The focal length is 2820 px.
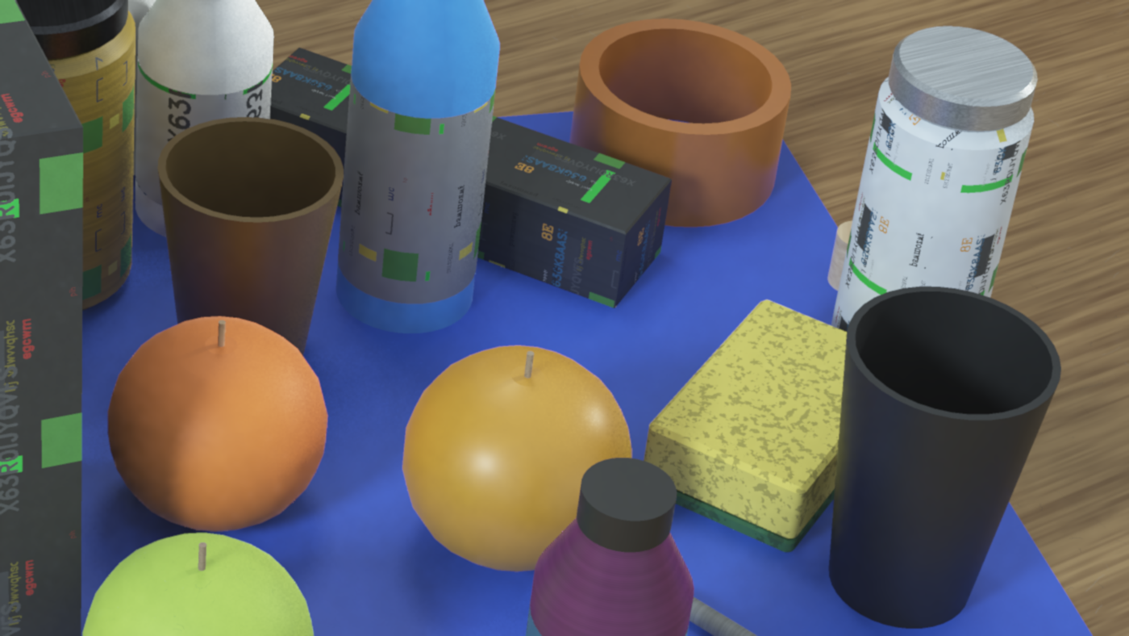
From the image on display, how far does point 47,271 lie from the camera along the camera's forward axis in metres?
0.87

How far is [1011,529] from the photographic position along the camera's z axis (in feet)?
3.54

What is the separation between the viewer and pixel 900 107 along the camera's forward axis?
3.516ft

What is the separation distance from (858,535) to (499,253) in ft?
0.77

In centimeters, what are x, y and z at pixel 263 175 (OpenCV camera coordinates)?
(-11.8, -5.6, 110.4)

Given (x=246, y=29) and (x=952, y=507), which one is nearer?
(x=952, y=507)

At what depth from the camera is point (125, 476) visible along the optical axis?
1006 millimetres

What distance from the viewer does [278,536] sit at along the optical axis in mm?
1032

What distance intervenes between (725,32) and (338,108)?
184mm

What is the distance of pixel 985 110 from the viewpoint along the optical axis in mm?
1053

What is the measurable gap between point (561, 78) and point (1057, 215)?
23.5 cm

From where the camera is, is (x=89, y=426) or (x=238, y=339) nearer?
(x=238, y=339)

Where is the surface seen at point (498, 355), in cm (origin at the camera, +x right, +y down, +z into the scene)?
(-2.4, 1.3, 101.0)

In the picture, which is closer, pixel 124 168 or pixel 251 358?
pixel 251 358

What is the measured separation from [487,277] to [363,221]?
80 mm

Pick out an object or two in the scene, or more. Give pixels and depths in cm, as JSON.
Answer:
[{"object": "sponge", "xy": [758, 428], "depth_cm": 106.1}, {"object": "cup", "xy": [926, 459], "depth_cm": 97.0}]

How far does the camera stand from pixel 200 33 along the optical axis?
1116 millimetres

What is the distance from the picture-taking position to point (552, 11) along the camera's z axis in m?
1.35
